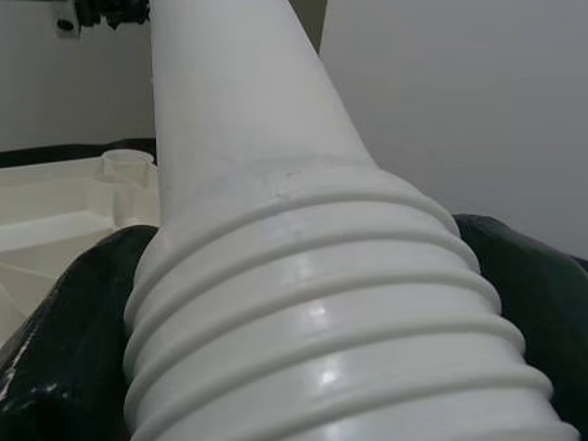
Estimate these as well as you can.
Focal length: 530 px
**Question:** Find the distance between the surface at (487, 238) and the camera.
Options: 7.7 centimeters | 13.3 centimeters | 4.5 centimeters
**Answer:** 7.7 centimeters

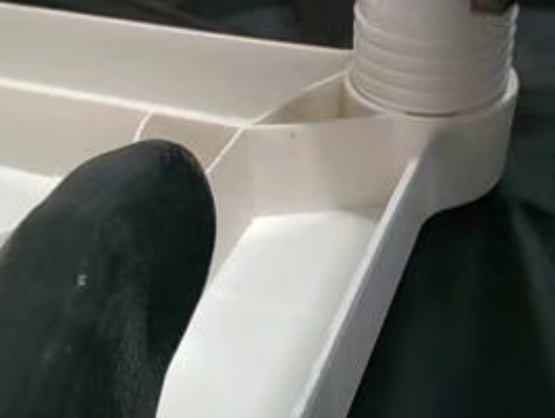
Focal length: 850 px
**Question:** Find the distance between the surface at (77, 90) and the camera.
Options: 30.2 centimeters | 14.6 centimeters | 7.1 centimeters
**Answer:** 30.2 centimeters

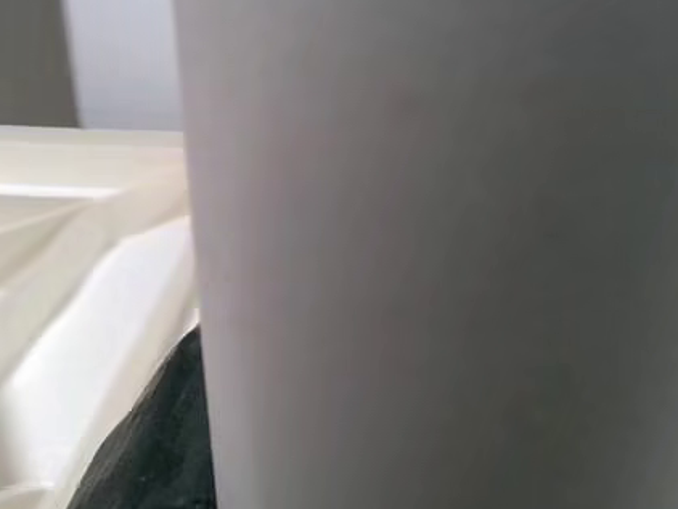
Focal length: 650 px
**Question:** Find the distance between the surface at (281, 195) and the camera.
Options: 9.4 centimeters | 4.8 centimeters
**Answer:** 4.8 centimeters

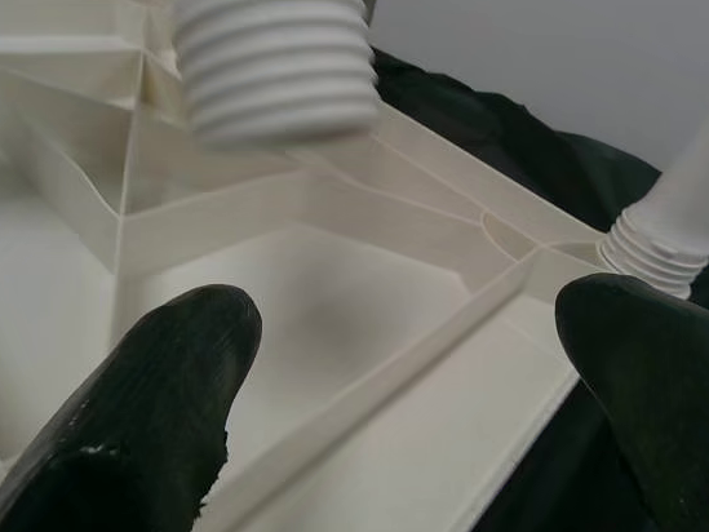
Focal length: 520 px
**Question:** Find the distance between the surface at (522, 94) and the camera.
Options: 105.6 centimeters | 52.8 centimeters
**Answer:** 52.8 centimeters

